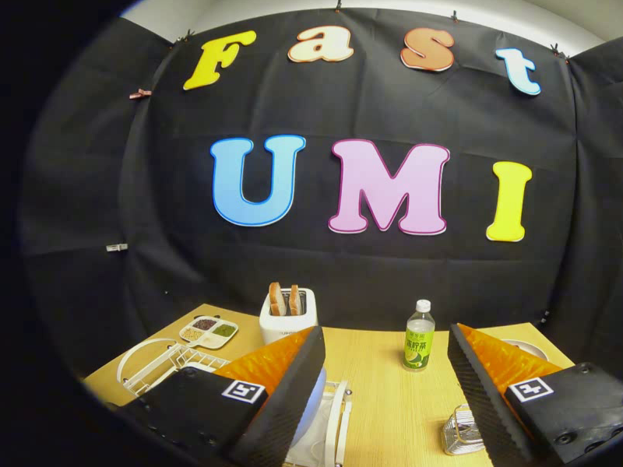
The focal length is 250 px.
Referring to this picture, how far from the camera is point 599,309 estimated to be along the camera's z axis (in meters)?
0.403

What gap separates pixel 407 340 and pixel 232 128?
83.3 cm

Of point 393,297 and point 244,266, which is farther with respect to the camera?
point 244,266

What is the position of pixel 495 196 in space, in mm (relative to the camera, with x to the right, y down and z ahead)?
(560, -134, 631)

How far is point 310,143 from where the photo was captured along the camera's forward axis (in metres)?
0.702

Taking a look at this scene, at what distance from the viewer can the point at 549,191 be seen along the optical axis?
0.584 m

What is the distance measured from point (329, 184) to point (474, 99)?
0.584 metres

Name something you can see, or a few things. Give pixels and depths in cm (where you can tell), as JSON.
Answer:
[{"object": "white rack", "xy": [329, 433]}, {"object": "bottle", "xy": [419, 337], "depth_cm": 44.3}]

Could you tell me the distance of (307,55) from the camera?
672 millimetres

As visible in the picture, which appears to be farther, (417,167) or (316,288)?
(316,288)

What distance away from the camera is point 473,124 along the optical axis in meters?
0.609

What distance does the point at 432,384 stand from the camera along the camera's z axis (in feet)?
1.375

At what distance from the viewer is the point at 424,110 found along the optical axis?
0.634 m

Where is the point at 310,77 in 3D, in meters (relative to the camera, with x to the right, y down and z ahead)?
(-0.048, -0.562, 0.676)

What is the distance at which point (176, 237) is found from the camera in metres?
0.838

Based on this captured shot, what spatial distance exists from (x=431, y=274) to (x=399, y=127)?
1.709 feet

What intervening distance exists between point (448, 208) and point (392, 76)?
20.48 inches
